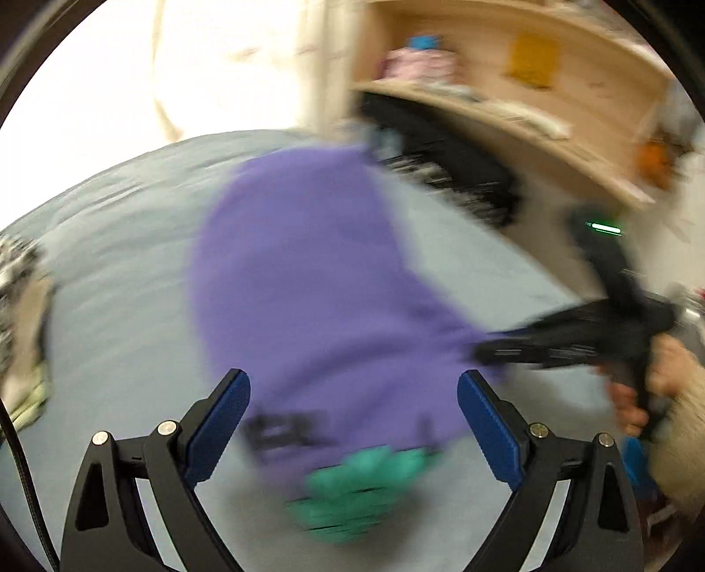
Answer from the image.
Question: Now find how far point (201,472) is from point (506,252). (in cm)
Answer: 53 centimetres

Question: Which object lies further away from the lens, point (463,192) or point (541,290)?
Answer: point (463,192)

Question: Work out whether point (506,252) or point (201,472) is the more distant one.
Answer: point (506,252)

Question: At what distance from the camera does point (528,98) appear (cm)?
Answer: 64 centimetres

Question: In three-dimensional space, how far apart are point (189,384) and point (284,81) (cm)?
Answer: 122 centimetres

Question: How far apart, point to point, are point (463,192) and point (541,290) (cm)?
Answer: 58 centimetres

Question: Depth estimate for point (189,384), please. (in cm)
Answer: 21 centimetres

